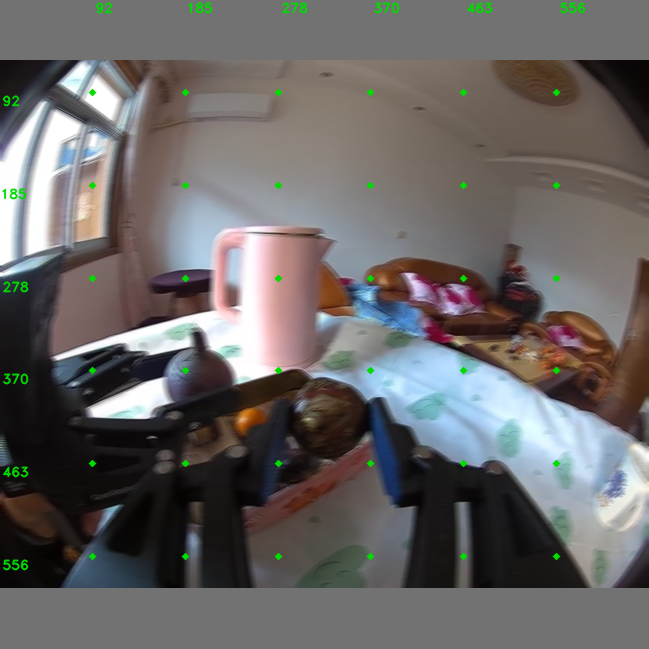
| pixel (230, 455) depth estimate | 0.2 ft |
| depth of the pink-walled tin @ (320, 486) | 0.6 ft |
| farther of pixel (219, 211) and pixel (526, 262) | pixel (526, 262) |
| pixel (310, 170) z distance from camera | 6.9 ft |
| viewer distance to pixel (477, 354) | 4.4 ft |
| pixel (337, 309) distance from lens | 4.3 ft |
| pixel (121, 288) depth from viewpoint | 5.2 ft |
